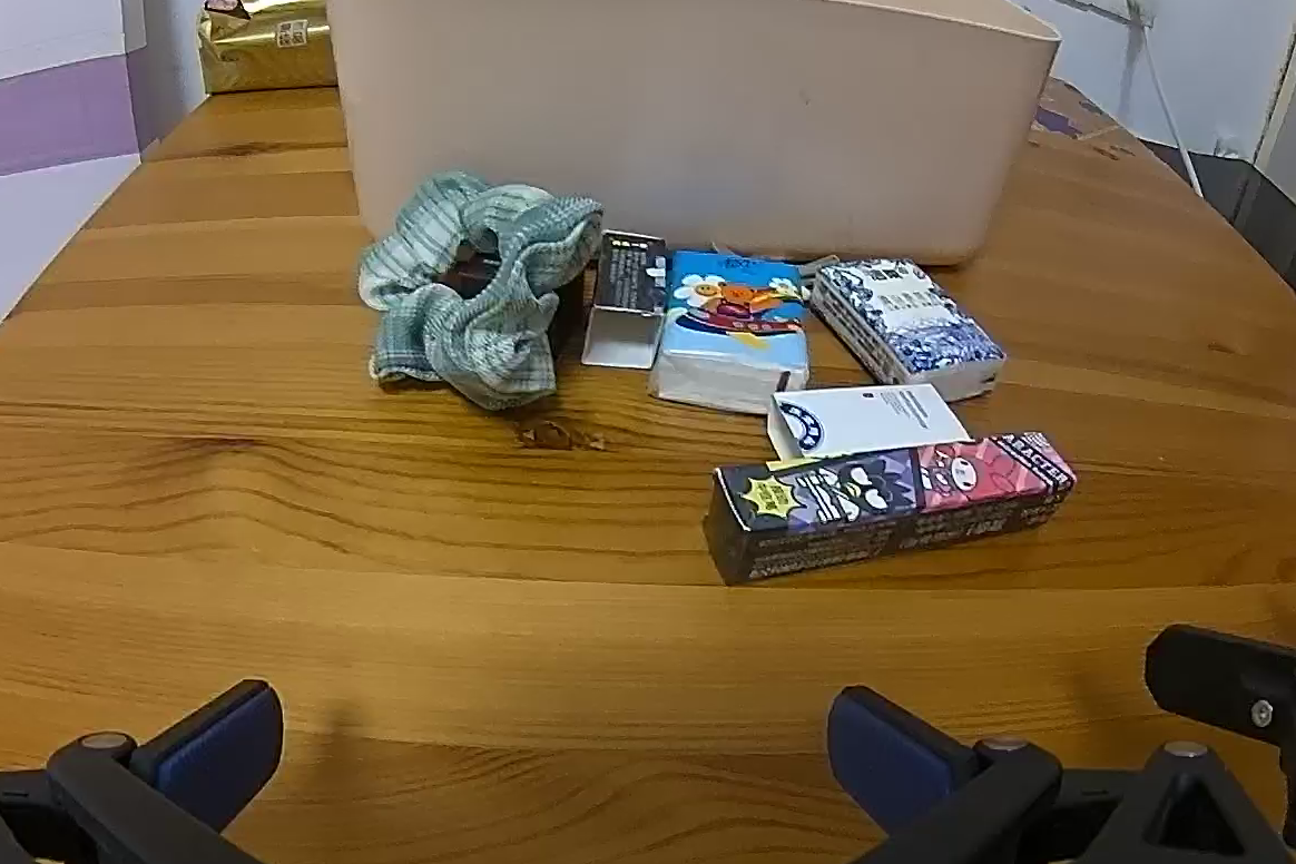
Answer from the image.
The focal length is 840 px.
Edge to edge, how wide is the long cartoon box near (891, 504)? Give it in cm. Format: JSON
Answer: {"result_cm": 2.9}
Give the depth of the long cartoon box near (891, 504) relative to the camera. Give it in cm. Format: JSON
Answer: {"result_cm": 20.9}
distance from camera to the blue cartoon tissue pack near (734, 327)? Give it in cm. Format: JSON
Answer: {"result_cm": 26.0}
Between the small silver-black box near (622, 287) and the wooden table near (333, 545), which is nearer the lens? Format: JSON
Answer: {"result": "wooden table"}
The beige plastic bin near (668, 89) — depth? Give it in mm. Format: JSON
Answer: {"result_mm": 257}
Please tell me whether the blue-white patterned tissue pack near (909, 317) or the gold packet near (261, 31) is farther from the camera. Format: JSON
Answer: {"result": "gold packet"}
